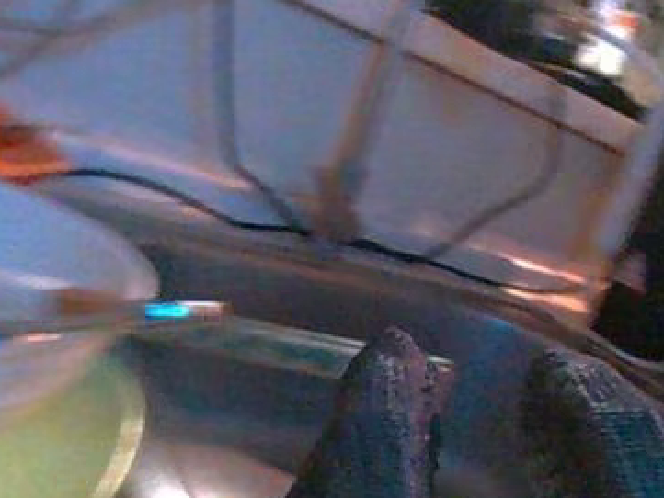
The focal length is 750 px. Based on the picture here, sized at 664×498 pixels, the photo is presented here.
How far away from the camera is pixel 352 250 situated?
0.681 meters

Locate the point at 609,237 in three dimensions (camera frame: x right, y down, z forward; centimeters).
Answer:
(28.8, -1.1, 74.9)

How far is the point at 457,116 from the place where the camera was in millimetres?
707

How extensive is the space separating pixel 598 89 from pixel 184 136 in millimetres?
453

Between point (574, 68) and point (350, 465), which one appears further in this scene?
point (574, 68)

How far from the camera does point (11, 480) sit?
8.03 inches

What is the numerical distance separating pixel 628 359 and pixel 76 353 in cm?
61.2

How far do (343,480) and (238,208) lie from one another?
0.571 metres

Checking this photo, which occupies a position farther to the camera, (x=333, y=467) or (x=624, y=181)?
(x=624, y=181)

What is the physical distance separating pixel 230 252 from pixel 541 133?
37.3 cm

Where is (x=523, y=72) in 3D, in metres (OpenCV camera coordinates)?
(0.184, -0.169, 0.714)

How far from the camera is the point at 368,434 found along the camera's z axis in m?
0.074

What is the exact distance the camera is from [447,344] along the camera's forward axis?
26.40 inches

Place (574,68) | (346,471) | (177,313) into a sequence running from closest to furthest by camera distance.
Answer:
(346,471)
(177,313)
(574,68)

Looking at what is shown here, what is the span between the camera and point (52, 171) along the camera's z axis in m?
0.371

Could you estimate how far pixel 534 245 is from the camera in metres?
0.811

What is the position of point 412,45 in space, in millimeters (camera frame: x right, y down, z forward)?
(70, -175, 654)

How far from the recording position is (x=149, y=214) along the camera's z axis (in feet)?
1.898

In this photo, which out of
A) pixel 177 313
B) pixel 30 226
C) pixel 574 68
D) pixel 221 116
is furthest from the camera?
pixel 574 68

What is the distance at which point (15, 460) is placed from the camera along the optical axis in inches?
8.32

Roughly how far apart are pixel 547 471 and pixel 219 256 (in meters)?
0.483

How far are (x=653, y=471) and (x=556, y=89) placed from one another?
28.49 inches
